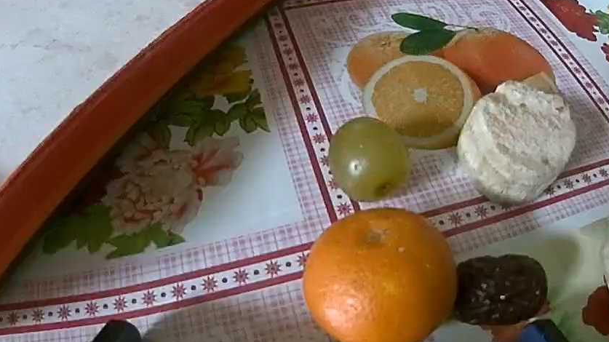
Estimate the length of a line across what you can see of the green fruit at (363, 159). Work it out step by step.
True span: about 2.3 cm
Endpoints: (329, 171), (407, 145)
Span in the image = sqrt((407 - 329)^2 + (171 - 145)^2) = 82 px
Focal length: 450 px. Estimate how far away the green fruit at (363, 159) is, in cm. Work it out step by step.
Distance = focal length * true span / span in the image = 450 * 2.3 / 82 = 12.6 cm
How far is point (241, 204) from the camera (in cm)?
13.3
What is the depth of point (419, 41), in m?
0.177
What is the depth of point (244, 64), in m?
0.167
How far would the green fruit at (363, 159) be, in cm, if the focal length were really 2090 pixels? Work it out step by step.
Distance = focal length * true span / span in the image = 2090 * 2.3 / 82 = 58.6 cm
